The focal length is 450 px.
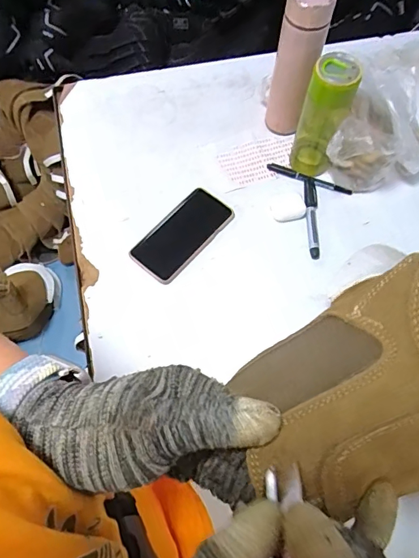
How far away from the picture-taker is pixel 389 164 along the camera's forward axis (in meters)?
0.701

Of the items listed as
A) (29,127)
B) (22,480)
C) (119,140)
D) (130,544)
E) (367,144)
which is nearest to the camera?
(22,480)

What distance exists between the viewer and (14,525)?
7.49 inches

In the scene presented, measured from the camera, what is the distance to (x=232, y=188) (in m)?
0.731

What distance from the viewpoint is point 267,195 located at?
28.51 inches

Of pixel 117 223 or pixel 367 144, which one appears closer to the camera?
pixel 367 144

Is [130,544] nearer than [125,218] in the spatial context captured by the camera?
Yes

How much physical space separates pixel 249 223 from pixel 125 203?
20.1 cm

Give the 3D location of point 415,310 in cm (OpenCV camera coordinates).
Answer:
(10.0, 1.6, 21.7)

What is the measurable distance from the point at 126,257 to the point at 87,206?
0.125 metres

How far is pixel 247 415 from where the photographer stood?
0.212 metres

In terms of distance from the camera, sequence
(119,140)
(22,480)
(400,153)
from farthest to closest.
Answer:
1. (119,140)
2. (400,153)
3. (22,480)

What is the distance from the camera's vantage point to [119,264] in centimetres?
66.3

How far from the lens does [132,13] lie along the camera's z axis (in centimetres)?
134.6

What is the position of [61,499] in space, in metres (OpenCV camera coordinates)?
(-0.075, 0.112, 0.228)

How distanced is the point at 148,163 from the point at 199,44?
866 millimetres

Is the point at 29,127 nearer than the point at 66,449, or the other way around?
the point at 66,449

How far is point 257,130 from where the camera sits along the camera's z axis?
0.795 m

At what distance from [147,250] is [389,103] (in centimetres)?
43.0

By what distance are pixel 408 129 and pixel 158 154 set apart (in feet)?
1.322

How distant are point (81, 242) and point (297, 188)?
356 mm

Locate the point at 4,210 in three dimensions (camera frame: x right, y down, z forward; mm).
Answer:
(-712, -237, 1557)

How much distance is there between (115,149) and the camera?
763 millimetres
